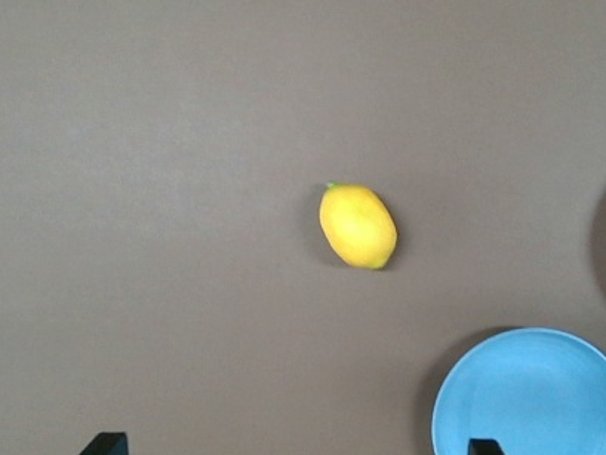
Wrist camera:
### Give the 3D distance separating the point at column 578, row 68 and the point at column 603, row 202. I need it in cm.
Approximately 13.5cm.

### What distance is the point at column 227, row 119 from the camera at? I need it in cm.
The camera is 59.0cm from the point at column 227, row 119.

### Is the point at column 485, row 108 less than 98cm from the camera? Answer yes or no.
yes

